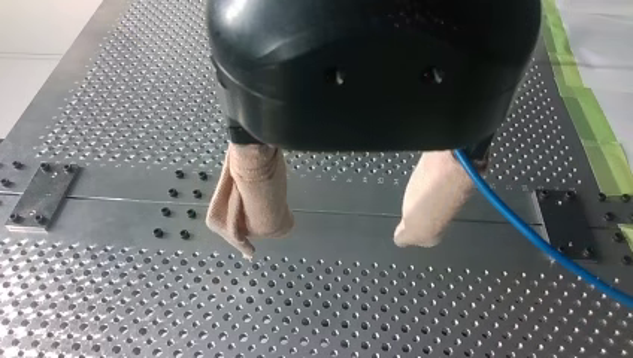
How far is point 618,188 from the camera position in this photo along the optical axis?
1.903 feet

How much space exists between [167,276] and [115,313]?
0.06m

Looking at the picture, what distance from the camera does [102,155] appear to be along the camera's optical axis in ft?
2.01

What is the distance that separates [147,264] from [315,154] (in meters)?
0.25

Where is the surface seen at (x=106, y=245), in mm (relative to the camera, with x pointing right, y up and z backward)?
(-247, -60, -523)

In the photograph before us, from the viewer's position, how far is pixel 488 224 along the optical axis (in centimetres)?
54.5

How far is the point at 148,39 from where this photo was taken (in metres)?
0.78

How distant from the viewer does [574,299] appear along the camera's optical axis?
48.3 cm

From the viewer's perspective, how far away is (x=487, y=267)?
50.7 cm

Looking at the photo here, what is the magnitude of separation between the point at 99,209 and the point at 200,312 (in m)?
0.20

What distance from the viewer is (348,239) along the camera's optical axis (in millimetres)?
530

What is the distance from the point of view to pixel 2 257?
1.680 ft

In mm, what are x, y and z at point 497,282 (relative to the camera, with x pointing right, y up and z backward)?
(192, -98, -495)

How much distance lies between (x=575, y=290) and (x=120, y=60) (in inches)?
28.73

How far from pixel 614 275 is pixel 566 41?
0.47 metres

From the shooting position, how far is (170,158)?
60.9cm

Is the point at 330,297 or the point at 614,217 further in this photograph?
the point at 614,217

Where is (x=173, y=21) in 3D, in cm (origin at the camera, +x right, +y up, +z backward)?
(-26.6, 30.9, -82.0)

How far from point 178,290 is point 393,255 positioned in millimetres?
240

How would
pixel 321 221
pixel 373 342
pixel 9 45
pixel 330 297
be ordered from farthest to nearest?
1. pixel 9 45
2. pixel 321 221
3. pixel 330 297
4. pixel 373 342

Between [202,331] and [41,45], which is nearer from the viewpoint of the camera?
[202,331]

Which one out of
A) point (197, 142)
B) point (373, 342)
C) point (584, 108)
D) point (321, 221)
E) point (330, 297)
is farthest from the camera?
point (584, 108)

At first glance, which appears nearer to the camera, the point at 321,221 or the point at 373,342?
the point at 373,342
